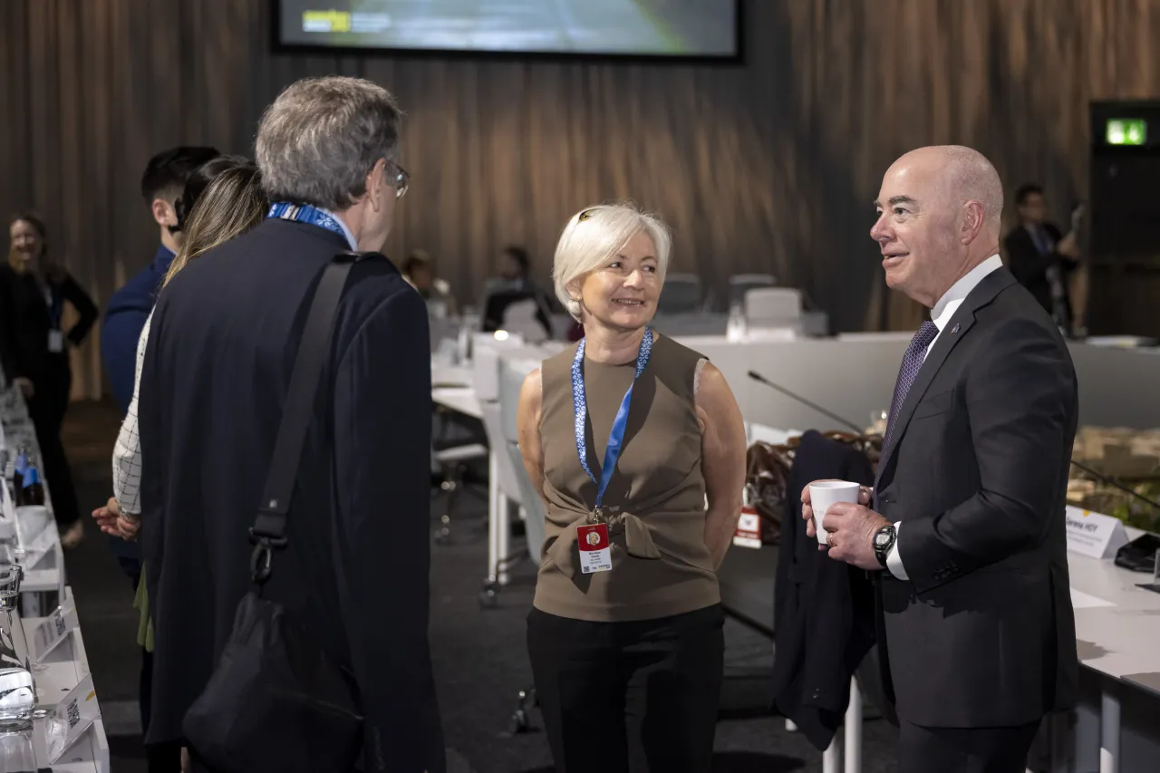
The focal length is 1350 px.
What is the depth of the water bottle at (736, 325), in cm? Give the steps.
Endpoints: (736, 304), (736, 342)
Actual size ≈ 17.0 cm
Apparent size = 342 − 304 = 38 px
Distance = focal length × actual size ÷ apparent size = 1350 × 17.0 ÷ 38 = 603.9 cm
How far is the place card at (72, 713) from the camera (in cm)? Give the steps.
Endpoints: (88, 674), (51, 763)
Actual size ≈ 13.1 cm
Apparent size = √((88 − 51)² + (763 − 674)²) = 96 px
Distance = focal length × actual size ÷ apparent size = 1350 × 13.1 ÷ 96 = 184.2 cm
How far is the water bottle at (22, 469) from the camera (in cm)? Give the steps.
Endpoints: (24, 448), (22, 497)
Actual size ≈ 12.7 cm
Apparent size = √((24 − 22)² + (497 − 448)²) = 49 px
Distance = focal length × actual size ÷ apparent size = 1350 × 12.7 ÷ 49 = 349.9 cm
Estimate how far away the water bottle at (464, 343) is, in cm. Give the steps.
Endpoints: (467, 315), (462, 364)
Actual size ≈ 26.7 cm
Apparent size = √((467 − 462)² + (364 − 315)²) = 49 px
Distance = focal length × actual size ÷ apparent size = 1350 × 26.7 ÷ 49 = 735.6 cm
